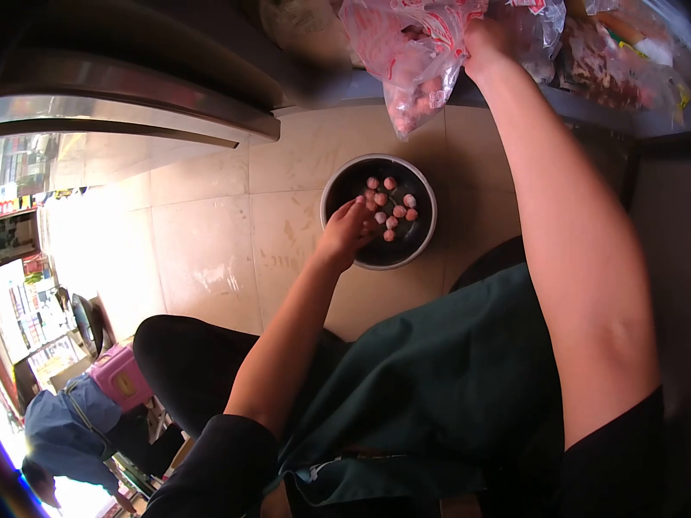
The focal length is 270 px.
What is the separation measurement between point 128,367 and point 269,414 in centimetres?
87.3

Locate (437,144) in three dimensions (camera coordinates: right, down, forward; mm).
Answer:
(196, -246, 507)

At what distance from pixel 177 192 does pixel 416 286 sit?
2.596 feet

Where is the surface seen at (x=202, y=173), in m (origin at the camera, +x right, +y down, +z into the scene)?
(-0.437, -0.256, 0.690)

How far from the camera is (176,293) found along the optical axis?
0.842 m

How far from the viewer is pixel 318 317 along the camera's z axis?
14.39 inches

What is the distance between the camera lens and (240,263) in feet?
2.393

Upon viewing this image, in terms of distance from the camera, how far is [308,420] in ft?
1.030

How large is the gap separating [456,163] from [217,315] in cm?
82.4

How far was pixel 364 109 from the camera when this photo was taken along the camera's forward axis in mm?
521

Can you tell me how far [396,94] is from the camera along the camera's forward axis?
0.282 meters

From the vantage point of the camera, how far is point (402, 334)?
325 millimetres

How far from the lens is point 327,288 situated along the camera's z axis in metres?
0.377

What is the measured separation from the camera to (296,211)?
0.643 metres

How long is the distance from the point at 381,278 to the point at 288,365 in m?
0.347

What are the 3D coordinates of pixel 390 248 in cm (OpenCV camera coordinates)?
(10.1, -2.3, 58.9)
